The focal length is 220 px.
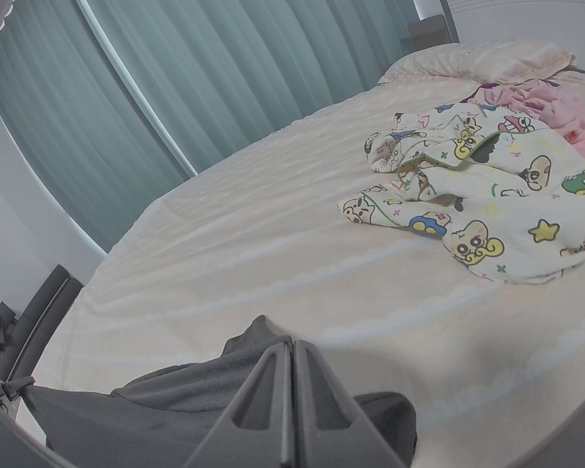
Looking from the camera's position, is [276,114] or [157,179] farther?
[157,179]

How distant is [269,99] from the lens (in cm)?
120.1

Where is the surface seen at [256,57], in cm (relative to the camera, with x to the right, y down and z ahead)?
(-20.3, -102.2, 103.8)

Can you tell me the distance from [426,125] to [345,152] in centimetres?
18.2

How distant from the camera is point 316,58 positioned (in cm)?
106.1

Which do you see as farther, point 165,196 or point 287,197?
point 165,196

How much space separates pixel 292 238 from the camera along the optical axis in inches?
12.19

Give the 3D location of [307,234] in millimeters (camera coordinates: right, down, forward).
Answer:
(21, 0, 301)

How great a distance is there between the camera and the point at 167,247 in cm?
52.4

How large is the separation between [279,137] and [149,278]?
0.71 meters

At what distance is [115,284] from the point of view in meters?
0.52

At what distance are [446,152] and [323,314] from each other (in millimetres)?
213

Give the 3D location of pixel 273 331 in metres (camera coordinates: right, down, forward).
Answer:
(-0.018, 0.099, 0.210)

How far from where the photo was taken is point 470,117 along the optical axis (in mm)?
208

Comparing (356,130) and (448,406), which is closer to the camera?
(448,406)

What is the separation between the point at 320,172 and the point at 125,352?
19.33 inches

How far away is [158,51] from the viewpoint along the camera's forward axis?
0.94m

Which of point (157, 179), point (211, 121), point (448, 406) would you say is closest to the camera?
point (448, 406)

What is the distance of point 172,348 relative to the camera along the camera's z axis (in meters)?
0.25

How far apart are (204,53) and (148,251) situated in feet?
3.92

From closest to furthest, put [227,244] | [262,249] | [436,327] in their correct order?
[436,327]
[262,249]
[227,244]

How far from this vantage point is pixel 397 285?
0.19 m

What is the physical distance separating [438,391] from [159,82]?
1.71m
